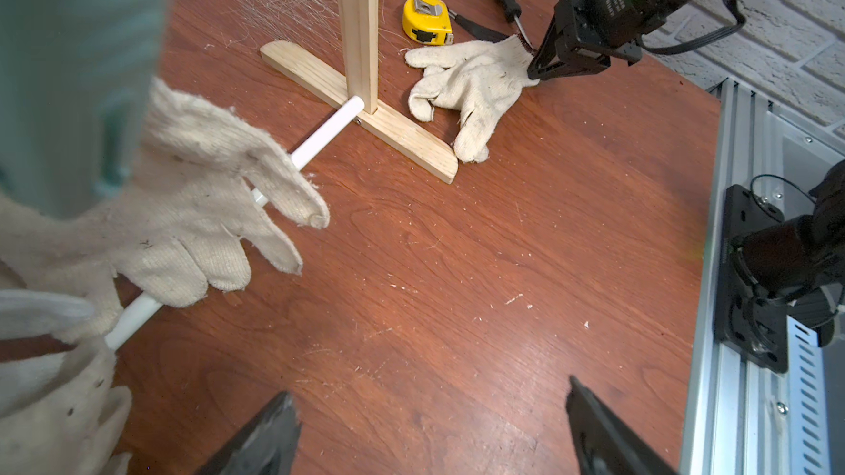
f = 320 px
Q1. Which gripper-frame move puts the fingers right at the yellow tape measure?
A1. left 1.2cm; up 11.3cm; forward 36.8cm

